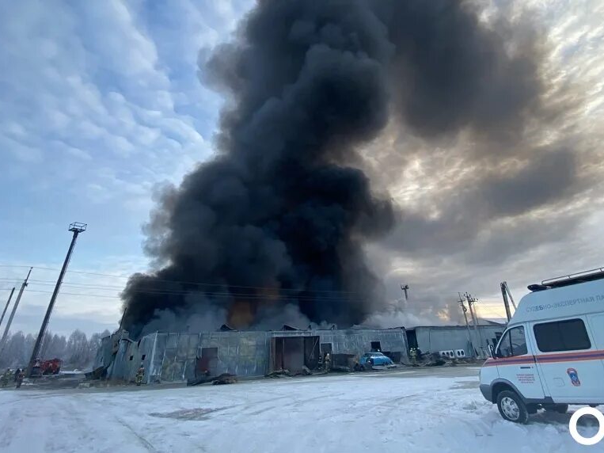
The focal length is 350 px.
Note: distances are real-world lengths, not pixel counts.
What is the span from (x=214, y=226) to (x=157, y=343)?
1924cm

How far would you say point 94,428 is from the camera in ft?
28.4

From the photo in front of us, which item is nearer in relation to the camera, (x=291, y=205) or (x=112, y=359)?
(x=112, y=359)

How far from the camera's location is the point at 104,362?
40605 mm

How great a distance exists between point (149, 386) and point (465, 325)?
40671mm

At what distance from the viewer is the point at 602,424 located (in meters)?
5.88

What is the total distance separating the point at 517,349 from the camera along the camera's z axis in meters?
7.55

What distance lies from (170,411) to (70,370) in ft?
244

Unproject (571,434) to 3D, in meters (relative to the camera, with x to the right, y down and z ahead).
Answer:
(4.59, 3.56, 5.88)

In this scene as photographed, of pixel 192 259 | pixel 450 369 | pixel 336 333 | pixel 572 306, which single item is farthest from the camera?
pixel 192 259

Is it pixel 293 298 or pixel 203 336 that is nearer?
pixel 203 336

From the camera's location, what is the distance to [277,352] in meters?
32.0

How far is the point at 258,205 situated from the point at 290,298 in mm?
13067

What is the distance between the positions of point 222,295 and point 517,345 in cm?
3757

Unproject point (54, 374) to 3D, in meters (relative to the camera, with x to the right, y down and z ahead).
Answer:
(-33.32, 19.95, 47.98)

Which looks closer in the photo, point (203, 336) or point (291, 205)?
point (203, 336)

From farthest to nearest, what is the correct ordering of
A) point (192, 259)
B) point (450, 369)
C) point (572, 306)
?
1. point (192, 259)
2. point (450, 369)
3. point (572, 306)

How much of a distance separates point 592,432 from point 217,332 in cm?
2712

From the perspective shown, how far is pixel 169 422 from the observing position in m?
9.01

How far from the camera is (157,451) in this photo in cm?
623

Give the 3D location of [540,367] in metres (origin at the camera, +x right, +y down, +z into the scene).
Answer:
(4.76, 2.84, 6.90)

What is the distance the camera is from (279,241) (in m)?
45.5

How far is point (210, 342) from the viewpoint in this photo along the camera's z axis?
2910 centimetres
